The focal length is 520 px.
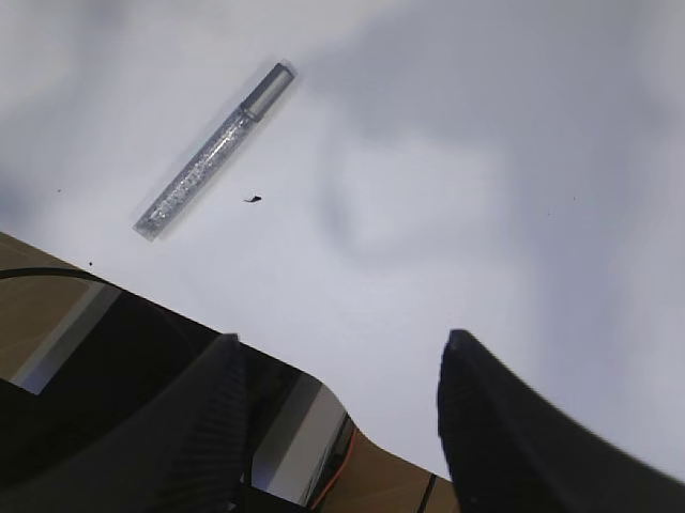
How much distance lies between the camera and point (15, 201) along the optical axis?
1.080ft

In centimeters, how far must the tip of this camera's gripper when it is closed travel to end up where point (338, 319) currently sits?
19.8

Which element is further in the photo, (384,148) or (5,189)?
(5,189)

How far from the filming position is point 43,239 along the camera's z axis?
332 millimetres

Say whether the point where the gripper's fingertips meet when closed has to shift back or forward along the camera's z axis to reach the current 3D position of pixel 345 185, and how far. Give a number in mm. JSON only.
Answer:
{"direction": "forward", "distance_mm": 181}

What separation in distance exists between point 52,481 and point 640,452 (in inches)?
13.22

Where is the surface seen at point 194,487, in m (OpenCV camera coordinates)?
(-0.023, 0.039, 0.082)

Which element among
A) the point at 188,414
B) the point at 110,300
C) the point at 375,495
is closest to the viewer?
the point at 188,414

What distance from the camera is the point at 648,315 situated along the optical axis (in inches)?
11.62

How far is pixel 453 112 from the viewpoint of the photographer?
28.8 centimetres

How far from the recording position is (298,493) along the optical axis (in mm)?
711

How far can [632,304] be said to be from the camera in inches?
11.62

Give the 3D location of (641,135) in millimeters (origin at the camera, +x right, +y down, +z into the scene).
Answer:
(156, -53, 278)

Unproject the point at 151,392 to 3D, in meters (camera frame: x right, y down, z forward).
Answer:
(-0.206, 0.167, 0.564)

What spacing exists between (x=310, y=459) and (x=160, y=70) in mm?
615

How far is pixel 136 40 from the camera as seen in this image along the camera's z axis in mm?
301

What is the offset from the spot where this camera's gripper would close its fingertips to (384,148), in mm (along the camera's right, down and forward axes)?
(24, -76, 175)

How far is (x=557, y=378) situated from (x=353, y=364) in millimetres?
119

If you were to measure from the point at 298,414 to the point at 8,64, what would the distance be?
58.0 centimetres

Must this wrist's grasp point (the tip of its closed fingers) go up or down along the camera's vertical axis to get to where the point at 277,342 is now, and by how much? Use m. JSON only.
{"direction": "down", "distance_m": 0.040}

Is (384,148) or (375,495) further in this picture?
(375,495)

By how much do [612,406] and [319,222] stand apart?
0.201 metres

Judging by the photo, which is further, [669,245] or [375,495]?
[375,495]

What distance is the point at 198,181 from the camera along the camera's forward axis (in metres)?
0.302

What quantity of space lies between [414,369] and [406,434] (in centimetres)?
4.3

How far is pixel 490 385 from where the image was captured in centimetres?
9.1

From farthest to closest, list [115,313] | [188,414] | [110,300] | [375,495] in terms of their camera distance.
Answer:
[375,495], [110,300], [115,313], [188,414]
